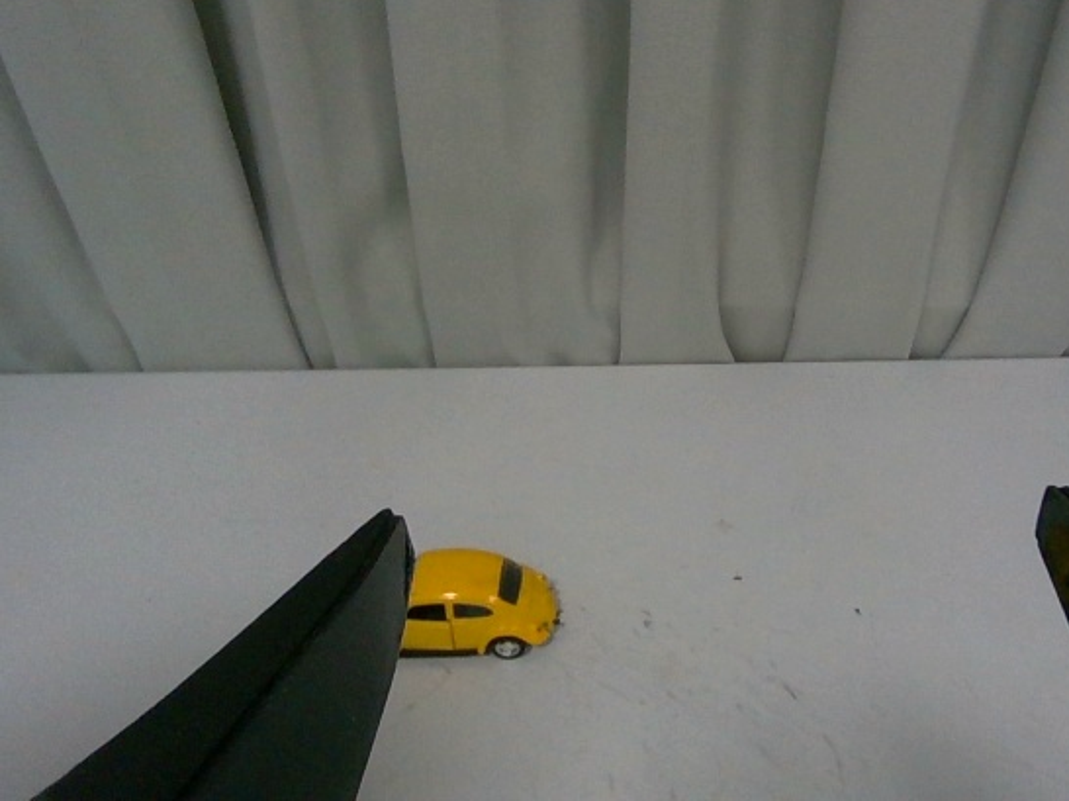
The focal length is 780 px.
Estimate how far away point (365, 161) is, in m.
0.468
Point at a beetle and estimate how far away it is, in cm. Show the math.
Pixel: (470, 602)
Edges: (480, 654), (482, 550)
Size in pixels = sqrt((482 - 480)**2 + (654 - 550)**2) = 104 px
True size ~ 4.8 cm
Depth = focal length * true size / size in pixels = 780 * 4.8 / 104 = 36.0 cm
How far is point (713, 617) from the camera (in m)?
0.405
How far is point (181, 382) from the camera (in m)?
0.599
